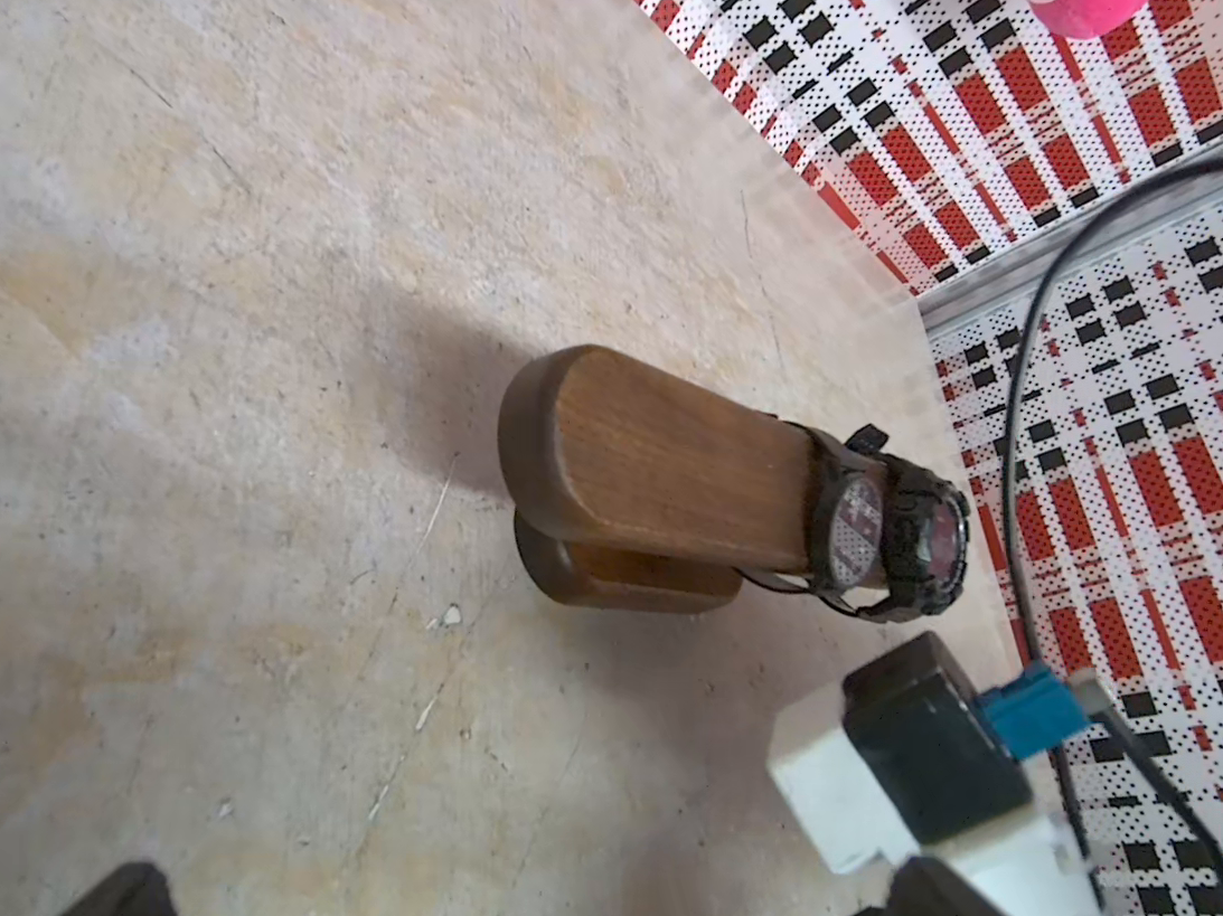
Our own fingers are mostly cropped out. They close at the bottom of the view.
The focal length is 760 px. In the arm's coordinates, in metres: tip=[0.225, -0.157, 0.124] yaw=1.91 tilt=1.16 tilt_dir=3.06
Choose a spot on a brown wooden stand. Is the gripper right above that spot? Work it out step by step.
Brown wooden stand: pixel (674, 480)
Spot straight below the gripper: (174, 915)
Gap right in the image ≈ 0.086 m
Gap up in the image ≈ 0.101 m
Image right, in the arm's axes = (cos(yaw), sin(yaw)) = (cos(1.91), sin(1.91)) = (-0.333, 0.943)
Image up, in the arm's axes = (-sin(yaw), cos(yaw)) = (-0.943, -0.333)
Move = gap right * image right + gap up * image up = 0.086 * (-0.333, 0.943) + 0.101 * (-0.943, -0.333) = (-0.124, 0.047) m
New position = tip + move = (0.225, -0.157) + (-0.124, 0.047) = (0.101, -0.110) m
Distance to move = sqrt((-0.124)^2 + 0.047^2) = 0.133 m
Lined up (within 0.02 m)? 0.133 >= 0.02, so no
